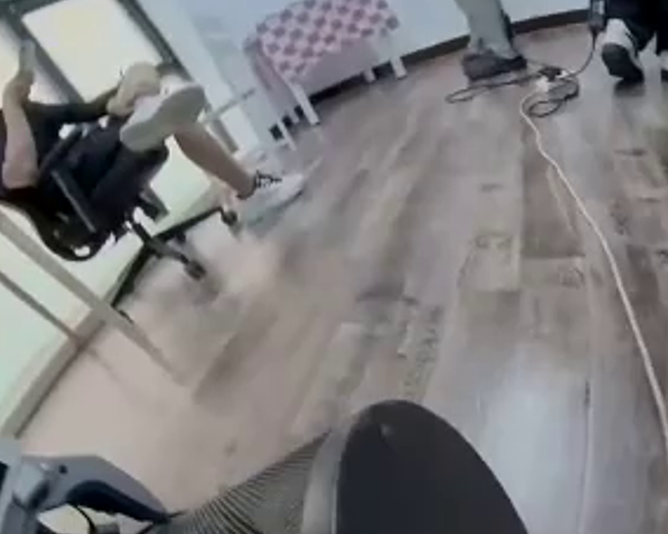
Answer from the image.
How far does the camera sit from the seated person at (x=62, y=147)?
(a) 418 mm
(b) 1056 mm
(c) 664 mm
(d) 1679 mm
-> b
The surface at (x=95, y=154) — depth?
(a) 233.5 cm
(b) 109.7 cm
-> b
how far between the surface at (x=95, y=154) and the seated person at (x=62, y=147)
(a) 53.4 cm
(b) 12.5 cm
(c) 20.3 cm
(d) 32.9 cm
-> b
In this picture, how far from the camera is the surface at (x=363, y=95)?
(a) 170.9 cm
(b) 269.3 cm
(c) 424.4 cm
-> b
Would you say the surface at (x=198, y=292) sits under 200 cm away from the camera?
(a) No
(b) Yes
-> b
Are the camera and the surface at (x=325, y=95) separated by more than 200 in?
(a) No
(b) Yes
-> a
